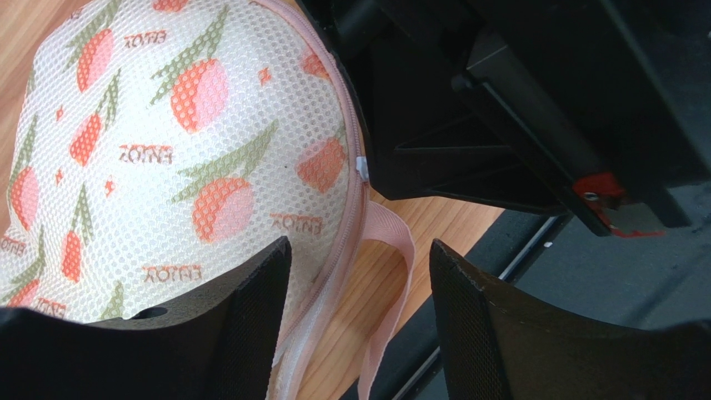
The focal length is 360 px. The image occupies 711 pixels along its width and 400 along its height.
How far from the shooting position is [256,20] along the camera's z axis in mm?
149

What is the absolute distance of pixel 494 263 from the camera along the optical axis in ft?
0.625

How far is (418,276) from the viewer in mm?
193

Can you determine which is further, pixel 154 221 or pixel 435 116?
pixel 154 221

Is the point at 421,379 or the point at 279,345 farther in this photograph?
the point at 421,379

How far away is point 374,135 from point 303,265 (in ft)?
0.223

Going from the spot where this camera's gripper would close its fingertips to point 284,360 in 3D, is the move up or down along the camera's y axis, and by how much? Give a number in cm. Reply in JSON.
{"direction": "down", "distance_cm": 5.4}

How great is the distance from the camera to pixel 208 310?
77mm

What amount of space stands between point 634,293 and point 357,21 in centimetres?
19.4

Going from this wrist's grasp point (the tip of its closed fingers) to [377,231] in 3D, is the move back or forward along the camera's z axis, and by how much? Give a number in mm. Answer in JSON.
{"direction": "forward", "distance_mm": 42}

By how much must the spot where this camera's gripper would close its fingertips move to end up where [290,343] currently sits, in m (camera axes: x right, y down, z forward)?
(-0.031, 0.045, 0.014)

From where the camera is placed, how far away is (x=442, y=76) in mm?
84

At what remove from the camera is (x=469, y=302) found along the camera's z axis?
9.6 cm

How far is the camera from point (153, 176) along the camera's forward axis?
0.476 ft

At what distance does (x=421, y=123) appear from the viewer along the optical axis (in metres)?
0.101

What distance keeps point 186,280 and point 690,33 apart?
163mm

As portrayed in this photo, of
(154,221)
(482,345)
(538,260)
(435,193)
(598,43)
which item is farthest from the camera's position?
(538,260)

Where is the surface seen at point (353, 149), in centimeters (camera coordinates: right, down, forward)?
(-0.3, -2.2, 15.0)

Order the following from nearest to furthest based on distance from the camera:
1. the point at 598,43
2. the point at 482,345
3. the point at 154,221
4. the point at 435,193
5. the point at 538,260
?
the point at 598,43
the point at 482,345
the point at 435,193
the point at 154,221
the point at 538,260

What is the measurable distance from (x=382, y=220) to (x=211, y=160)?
0.288ft

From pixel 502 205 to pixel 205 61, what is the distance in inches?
4.97

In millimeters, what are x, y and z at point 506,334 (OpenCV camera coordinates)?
(29, 26, 72)

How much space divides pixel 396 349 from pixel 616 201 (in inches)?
6.13

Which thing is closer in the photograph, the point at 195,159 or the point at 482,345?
the point at 482,345

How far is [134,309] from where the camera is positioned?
0.476 feet

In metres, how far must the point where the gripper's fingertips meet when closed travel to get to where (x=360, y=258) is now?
0.047

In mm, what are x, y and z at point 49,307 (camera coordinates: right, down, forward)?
(-132, 44, 151)
